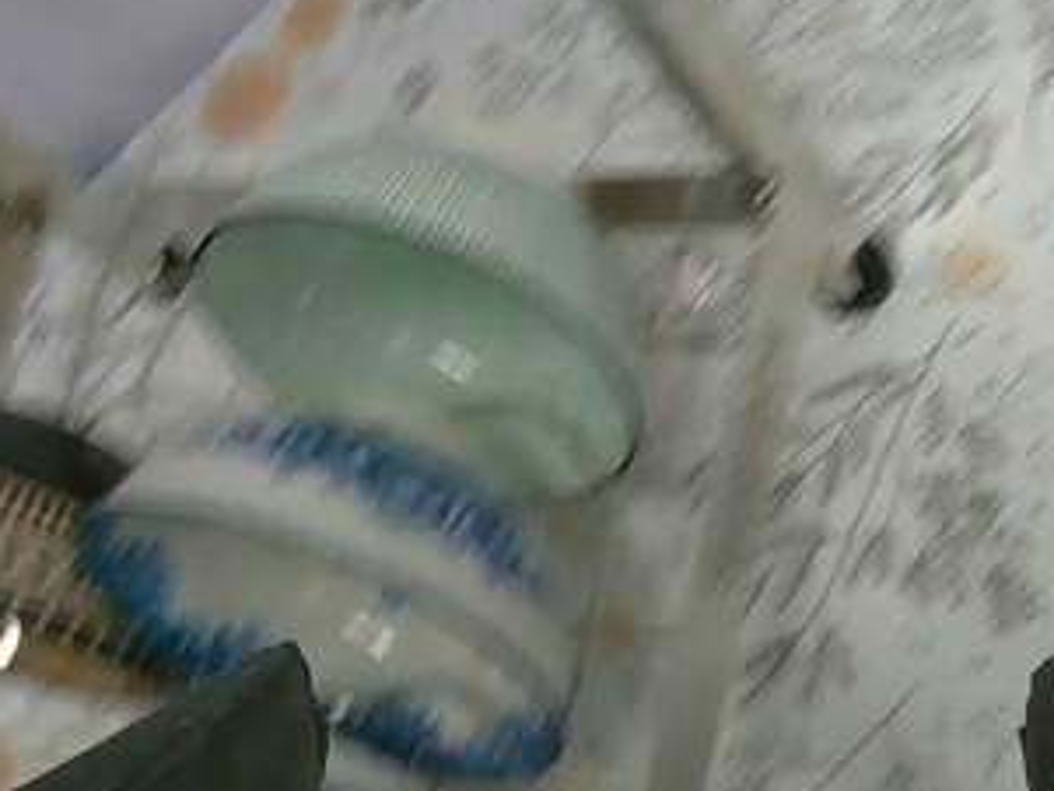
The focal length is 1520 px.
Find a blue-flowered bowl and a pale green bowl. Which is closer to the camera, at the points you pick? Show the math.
Blue-flowered bowl: at (295, 530), depth ≈ 29.8 cm
Pale green bowl: at (407, 288), depth ≈ 33.6 cm
Compare the depths: 29.8 < 33.6
Closer: blue-flowered bowl
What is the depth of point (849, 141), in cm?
44.1
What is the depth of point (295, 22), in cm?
55.9
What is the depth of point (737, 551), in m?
0.401
